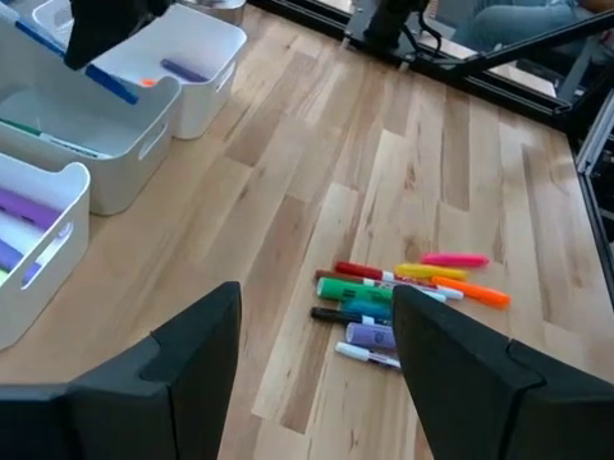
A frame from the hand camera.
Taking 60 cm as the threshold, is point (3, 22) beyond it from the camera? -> No.
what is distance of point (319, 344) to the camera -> 36.0 cm.
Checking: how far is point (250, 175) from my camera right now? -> 46.2 cm.
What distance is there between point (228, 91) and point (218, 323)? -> 48.2 cm.
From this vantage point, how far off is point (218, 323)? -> 7.8 cm.
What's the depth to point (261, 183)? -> 46.0 cm.
